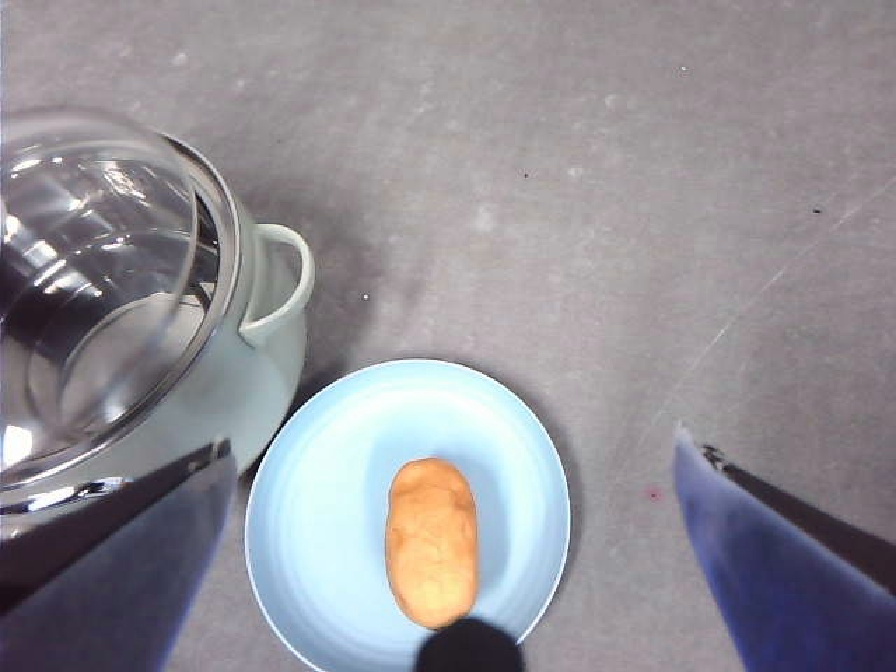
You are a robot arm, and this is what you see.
Wrist-cam up/down from the tool axis toward the light-blue plate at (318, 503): Down
gripper aim correction toward the potato: Left: 1.5 centimeters, down: 15.3 centimeters
fingertip-to-lid lateral offset: Left: 25.5 centimeters
fingertip plane to the lid: 32.6 centimeters
viewer distance to the light-blue plate: 41.4 centimeters
the light-blue plate lateral side relative to the gripper: Left
forward reach from the gripper tips to the potato: 17.2 centimeters
